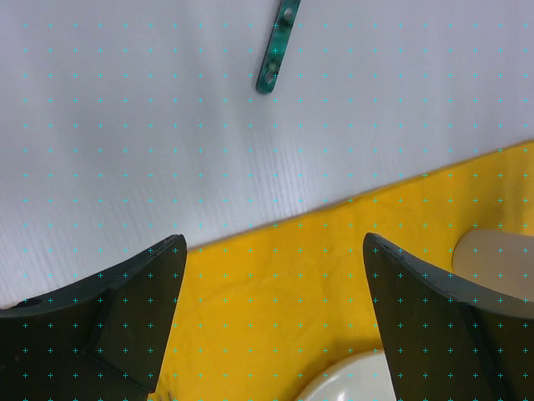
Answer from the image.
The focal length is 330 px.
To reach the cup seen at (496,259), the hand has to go right.
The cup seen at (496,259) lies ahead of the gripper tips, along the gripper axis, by 7 cm.
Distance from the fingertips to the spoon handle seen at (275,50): 15 cm.
